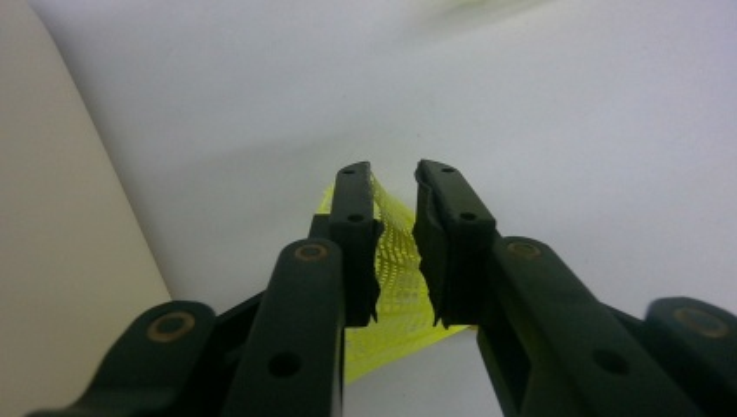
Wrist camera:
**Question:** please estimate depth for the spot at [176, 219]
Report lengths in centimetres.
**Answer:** 14.5 centimetres

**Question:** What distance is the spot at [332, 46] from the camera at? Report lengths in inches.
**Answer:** 5.6 inches

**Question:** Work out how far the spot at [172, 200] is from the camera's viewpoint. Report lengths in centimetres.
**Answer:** 14.5 centimetres

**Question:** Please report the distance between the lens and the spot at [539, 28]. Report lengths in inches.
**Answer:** 5.7 inches

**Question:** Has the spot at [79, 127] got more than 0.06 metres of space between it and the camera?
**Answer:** yes

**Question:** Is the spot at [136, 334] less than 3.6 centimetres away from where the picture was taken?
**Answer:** no

